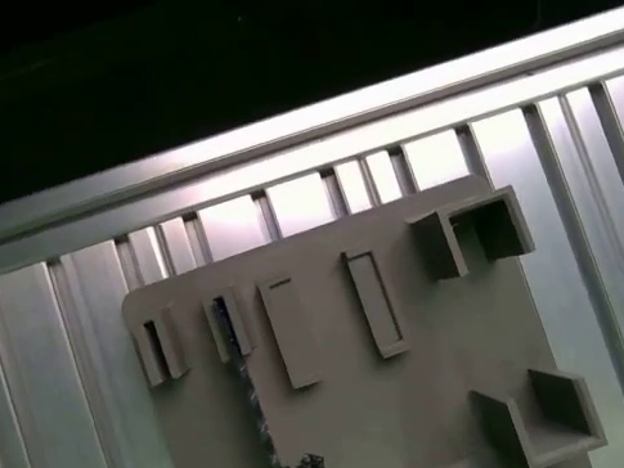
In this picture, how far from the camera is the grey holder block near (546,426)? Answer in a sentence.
The z-distance from the camera to the grey holder block near (546,426) is 10.0 in.

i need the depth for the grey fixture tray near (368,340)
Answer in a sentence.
Along the camera's viewing axis, the grey fixture tray near (368,340) is 10.6 in out.

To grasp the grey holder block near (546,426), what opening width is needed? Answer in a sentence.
The real-world width of the grey holder block near (546,426) is close to 2.0 in.

